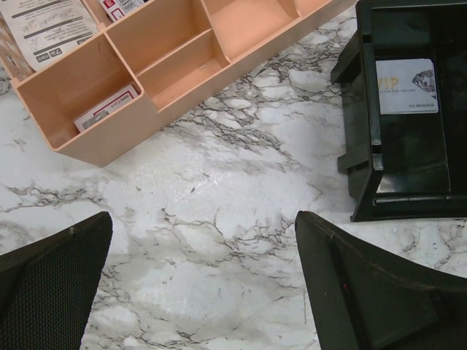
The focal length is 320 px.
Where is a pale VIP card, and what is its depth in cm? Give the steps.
Location: (407, 85)
Edges: (406, 59), (408, 113)
Size in the image = sqrt((408 - 406)**2 + (113 - 59)**2) = 54 px
Actual size ~ 5.7 cm
Distance from the camera = focal length * actual size / size in the image = 320 * 5.7 / 54 = 33.8 cm
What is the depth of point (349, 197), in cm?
31.2
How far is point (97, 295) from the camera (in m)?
0.311
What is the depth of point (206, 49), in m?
0.296
